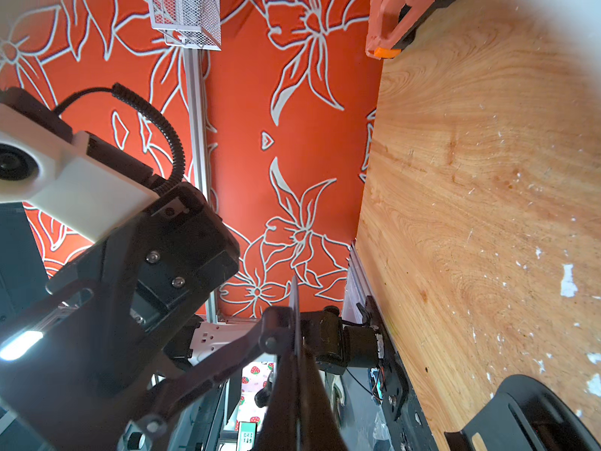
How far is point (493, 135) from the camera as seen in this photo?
225mm

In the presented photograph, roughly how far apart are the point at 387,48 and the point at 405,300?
0.375m

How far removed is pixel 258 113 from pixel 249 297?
0.517 metres

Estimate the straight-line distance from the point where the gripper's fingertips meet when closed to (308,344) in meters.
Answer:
0.354

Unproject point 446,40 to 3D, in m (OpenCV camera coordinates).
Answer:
(0.178, -0.210, 0.305)

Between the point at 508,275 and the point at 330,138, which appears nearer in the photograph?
the point at 508,275

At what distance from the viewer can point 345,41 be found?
0.563 m

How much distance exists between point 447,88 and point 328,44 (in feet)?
1.218

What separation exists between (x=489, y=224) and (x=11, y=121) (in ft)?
1.076

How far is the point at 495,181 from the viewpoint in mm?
221

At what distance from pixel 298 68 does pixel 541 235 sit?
560 mm

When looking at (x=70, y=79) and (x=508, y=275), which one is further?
(x=70, y=79)

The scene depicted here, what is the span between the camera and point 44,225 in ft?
2.363

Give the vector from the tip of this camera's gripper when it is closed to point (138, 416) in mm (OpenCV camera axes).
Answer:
(-64, 21, 4)

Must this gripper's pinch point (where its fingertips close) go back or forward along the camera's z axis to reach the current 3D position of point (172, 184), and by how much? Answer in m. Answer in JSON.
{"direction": "forward", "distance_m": 0.080}

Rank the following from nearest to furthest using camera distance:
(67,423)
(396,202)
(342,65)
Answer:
(67,423), (396,202), (342,65)

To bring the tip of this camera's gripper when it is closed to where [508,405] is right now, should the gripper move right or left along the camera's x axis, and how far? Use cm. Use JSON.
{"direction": "right", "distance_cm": 14.3}

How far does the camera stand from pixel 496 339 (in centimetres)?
21.2

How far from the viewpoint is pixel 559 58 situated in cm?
17.0

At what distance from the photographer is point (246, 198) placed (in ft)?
2.270

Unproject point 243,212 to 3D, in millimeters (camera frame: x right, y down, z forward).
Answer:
(-162, -36, 708)

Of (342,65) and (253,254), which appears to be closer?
(342,65)

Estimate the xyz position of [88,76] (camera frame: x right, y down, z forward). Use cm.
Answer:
(-49.9, -32.7, 58.2)

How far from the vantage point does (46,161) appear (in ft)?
0.415

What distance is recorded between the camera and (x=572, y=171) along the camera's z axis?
16.0cm

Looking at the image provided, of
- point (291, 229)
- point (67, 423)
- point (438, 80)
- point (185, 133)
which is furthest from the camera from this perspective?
point (291, 229)

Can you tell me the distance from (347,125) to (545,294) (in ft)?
1.747
